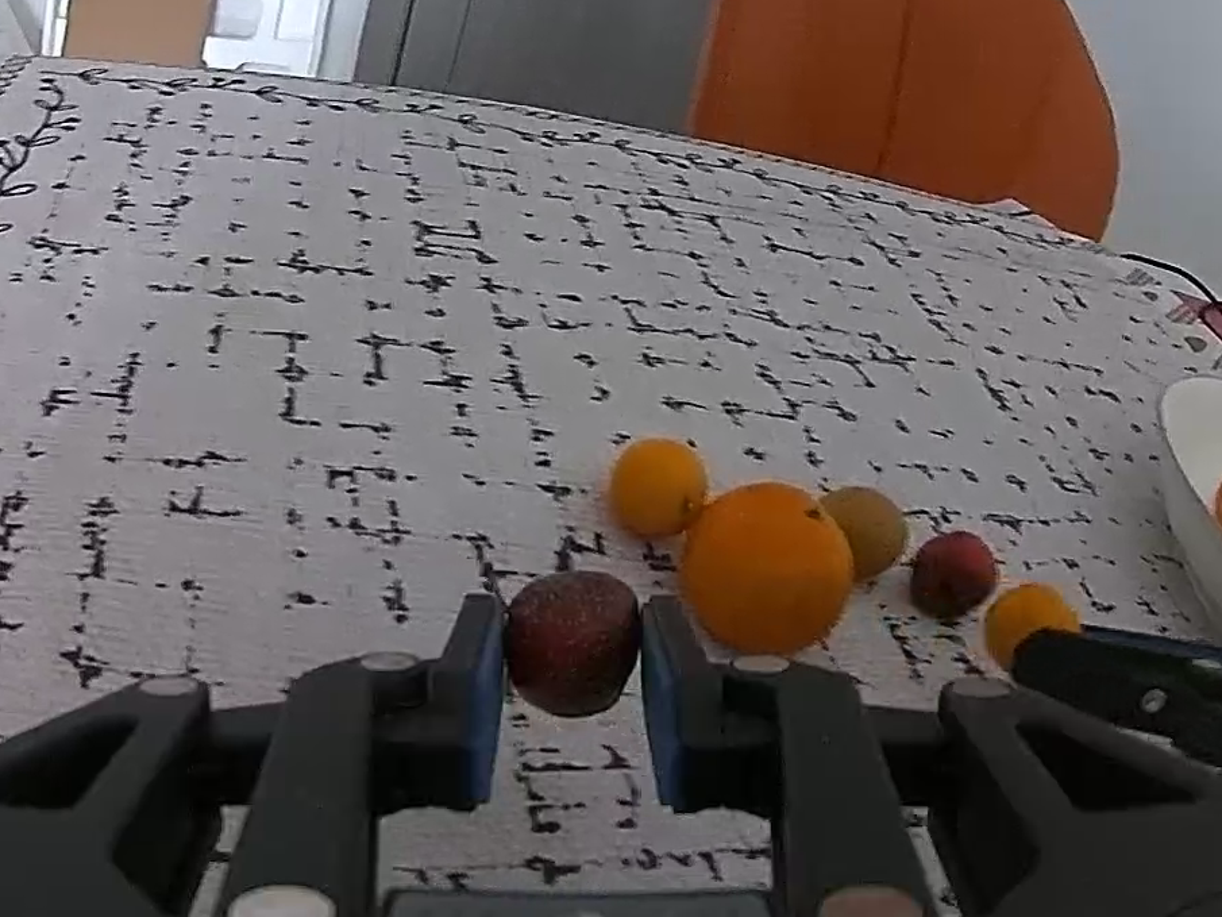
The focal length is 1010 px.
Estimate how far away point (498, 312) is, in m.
0.329
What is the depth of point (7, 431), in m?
0.219
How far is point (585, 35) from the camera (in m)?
1.702
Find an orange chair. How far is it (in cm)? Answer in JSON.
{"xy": [906, 89], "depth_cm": 83.9}
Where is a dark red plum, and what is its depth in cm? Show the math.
Pixel: (571, 639)
Edges: (572, 571), (572, 717)
Size in the image = 717 - 571 = 146 px
True size: about 2.1 cm
Depth = focal length * true size / size in the image = 1010 * 2.1 / 146 = 14.5 cm
